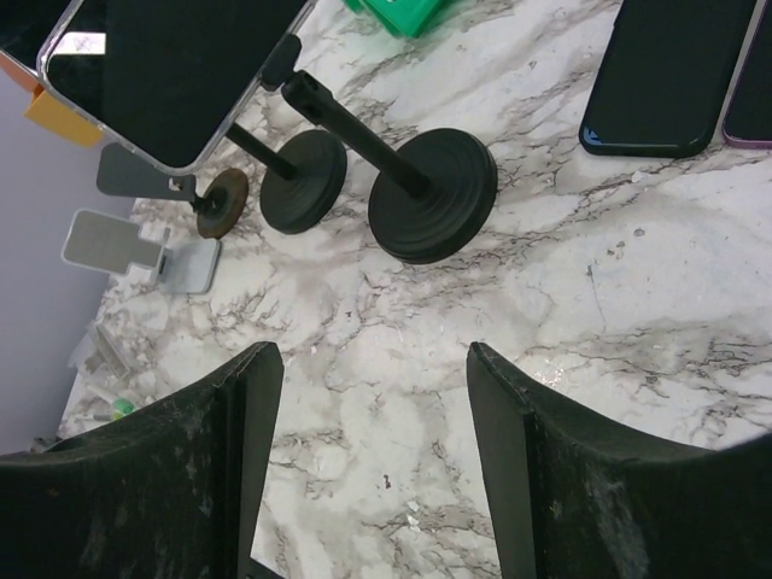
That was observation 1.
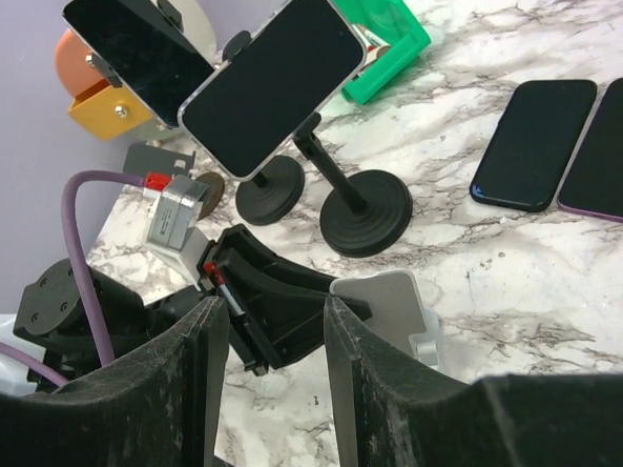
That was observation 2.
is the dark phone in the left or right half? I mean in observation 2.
Right
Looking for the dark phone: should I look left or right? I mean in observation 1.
Right
